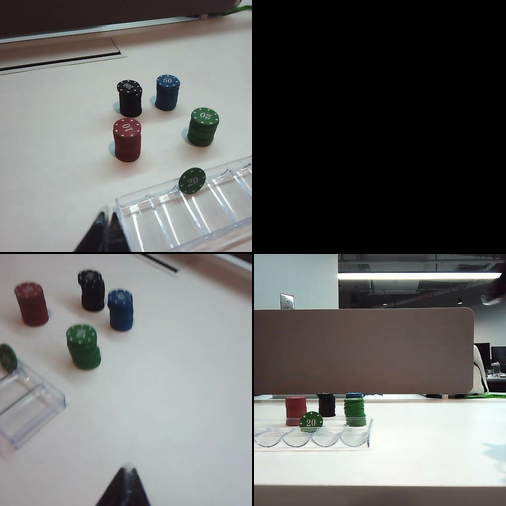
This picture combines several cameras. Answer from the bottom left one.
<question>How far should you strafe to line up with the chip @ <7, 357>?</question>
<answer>Estimate: 7.3 in to the left.</answer>
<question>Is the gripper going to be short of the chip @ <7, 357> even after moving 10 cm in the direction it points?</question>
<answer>yes</answer>
